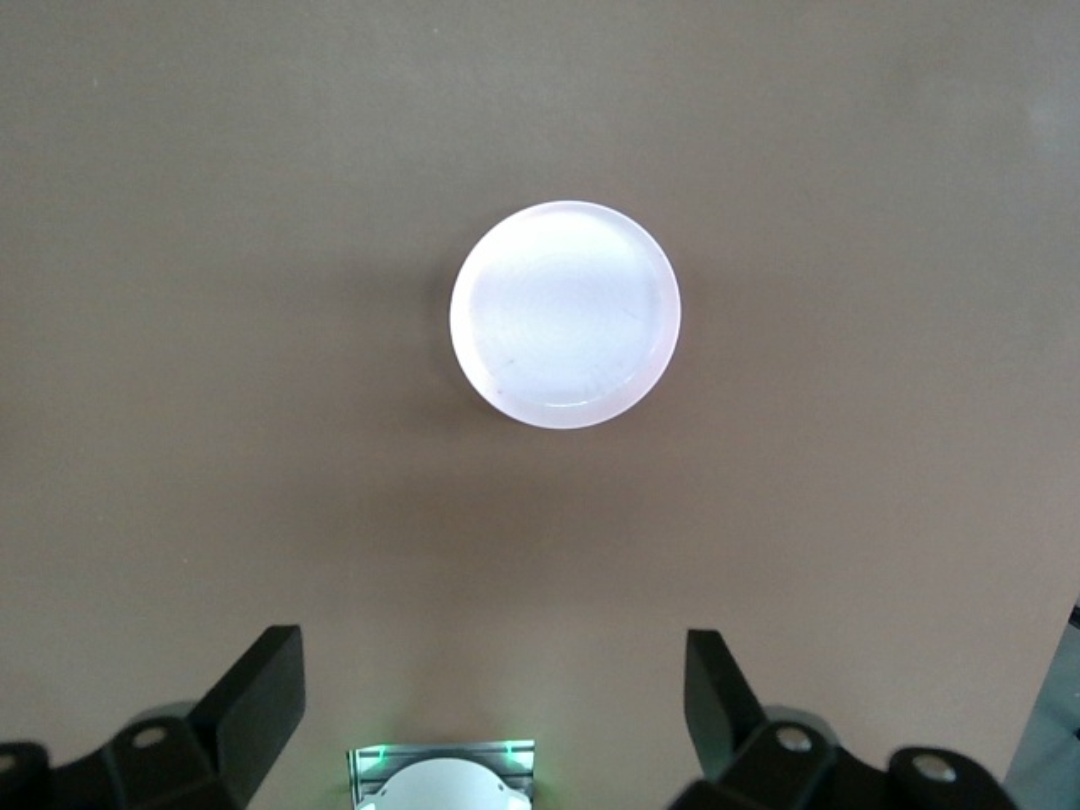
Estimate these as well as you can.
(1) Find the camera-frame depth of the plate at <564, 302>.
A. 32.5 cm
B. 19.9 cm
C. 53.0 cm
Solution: C.
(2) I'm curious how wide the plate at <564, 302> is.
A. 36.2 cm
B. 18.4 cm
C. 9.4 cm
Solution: B.
